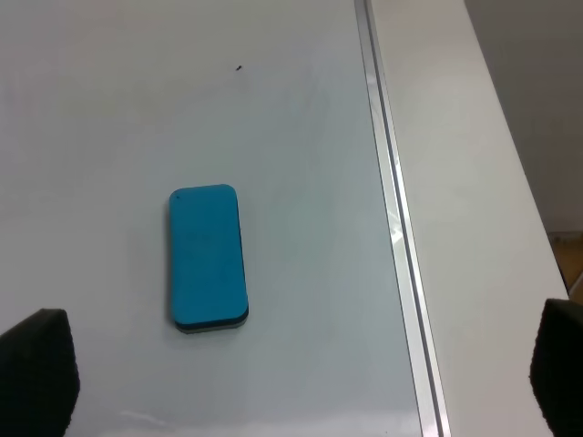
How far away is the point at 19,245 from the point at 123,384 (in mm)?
135

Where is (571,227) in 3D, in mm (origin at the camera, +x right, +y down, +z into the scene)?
(500, 9, 983)

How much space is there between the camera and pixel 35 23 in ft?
1.734

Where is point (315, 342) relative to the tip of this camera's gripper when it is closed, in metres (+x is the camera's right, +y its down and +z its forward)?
(0.013, 0.051, 0.250)

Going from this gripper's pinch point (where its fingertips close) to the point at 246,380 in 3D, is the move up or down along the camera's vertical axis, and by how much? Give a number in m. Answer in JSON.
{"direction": "down", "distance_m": 0.071}

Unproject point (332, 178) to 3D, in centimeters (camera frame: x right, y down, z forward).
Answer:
(3.4, -3.5, 44.2)

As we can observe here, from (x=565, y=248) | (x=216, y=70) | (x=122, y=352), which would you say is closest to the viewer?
(x=122, y=352)

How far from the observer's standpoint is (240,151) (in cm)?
45.3

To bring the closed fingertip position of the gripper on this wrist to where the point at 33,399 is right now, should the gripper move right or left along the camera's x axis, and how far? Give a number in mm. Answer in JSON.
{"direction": "left", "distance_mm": 51}

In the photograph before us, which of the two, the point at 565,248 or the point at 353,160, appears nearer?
the point at 353,160

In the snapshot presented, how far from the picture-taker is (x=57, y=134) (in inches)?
17.96

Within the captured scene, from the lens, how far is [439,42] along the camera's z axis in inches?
21.49

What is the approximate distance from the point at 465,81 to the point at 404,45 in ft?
0.235

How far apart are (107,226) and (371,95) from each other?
0.251 meters

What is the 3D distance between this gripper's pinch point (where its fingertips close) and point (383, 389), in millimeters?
251

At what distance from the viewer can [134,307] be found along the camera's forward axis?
1.253 ft

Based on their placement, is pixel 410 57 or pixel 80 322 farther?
pixel 410 57

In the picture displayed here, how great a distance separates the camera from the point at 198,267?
37.5 cm

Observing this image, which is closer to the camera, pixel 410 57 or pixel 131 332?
pixel 131 332

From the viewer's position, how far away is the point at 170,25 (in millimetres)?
531

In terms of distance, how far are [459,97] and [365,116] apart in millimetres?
93

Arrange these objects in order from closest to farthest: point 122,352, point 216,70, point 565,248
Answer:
point 122,352 < point 216,70 < point 565,248

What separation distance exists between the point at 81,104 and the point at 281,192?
0.193 meters

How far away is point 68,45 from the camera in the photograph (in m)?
0.513

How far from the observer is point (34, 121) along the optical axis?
46.2 cm

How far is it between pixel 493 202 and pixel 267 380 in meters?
0.226

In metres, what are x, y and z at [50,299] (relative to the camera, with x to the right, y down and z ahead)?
(-0.165, 0.054, 0.383)
